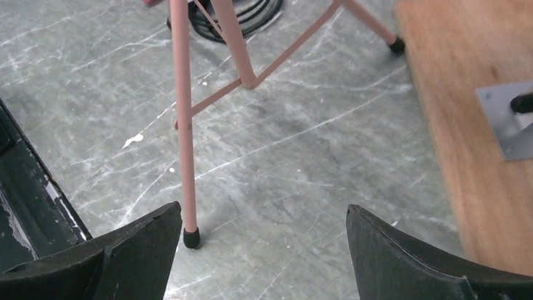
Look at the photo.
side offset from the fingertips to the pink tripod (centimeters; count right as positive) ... -4.2
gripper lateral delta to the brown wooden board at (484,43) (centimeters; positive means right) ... +28.4
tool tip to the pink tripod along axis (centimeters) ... 23.9
